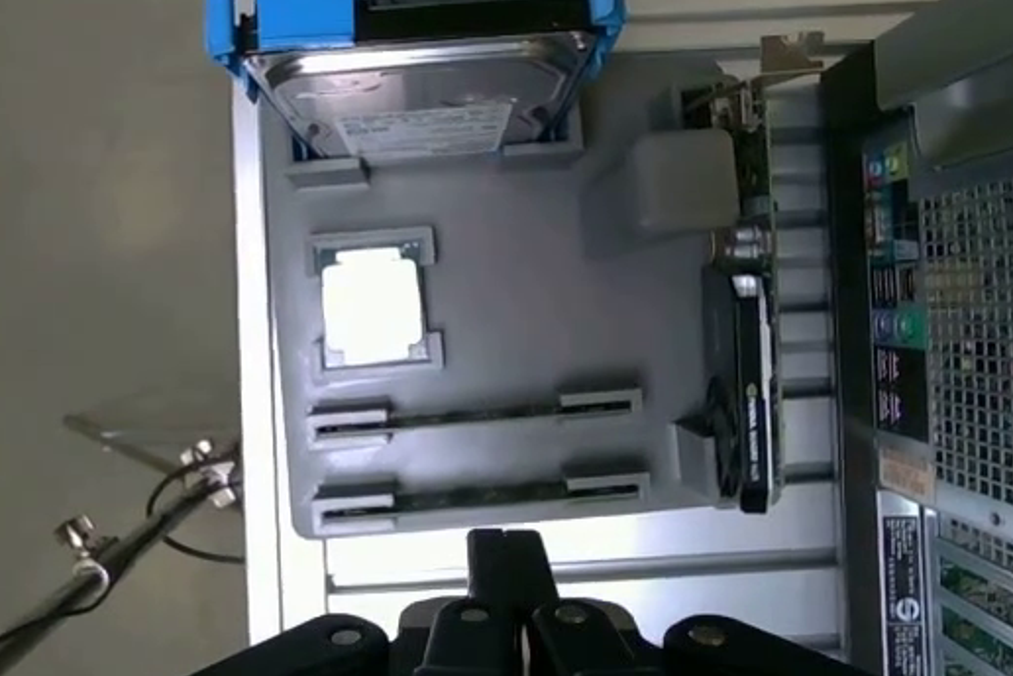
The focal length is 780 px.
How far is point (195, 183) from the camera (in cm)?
124.0
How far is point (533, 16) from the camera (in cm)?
20.9
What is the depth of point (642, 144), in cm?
22.1
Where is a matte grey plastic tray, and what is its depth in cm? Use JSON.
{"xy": [538, 394], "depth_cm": 35.1}
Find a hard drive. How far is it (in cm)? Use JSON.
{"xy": [409, 69], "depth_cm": 22.0}
